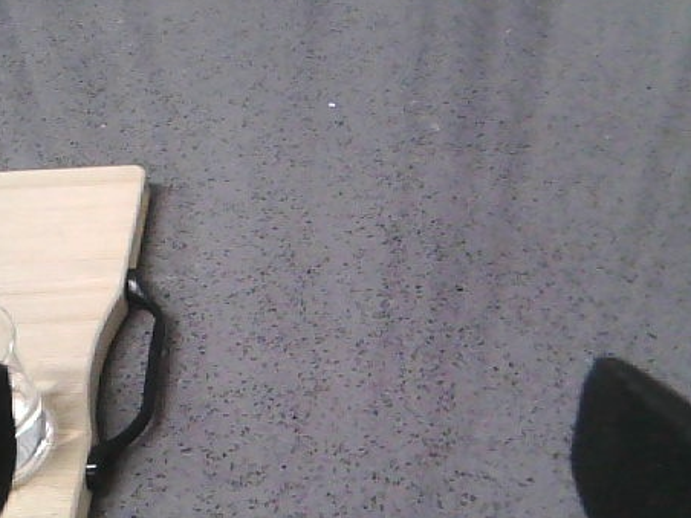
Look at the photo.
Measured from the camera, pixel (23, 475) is 28 centimeters away.
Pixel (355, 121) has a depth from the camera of 48 centimeters.
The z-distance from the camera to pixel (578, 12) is 58 centimeters.
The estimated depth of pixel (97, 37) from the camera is 57 centimeters.
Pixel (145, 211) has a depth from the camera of 41 centimeters.
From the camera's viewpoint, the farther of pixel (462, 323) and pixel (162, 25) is pixel (162, 25).
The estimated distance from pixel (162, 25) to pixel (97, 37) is 5 centimeters.
